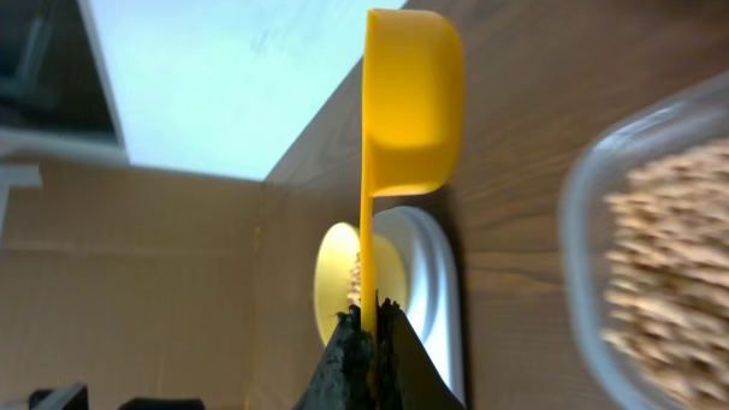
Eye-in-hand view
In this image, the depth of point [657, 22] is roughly 212mm.
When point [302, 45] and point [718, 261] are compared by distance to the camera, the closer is point [718, 261].
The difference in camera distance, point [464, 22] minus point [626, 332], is 213mm.
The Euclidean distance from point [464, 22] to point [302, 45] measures 266mm.
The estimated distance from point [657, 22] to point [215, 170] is 1014mm.
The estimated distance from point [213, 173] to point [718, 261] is 1101mm.
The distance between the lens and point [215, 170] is 1055mm.
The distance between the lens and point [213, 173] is 1089mm.
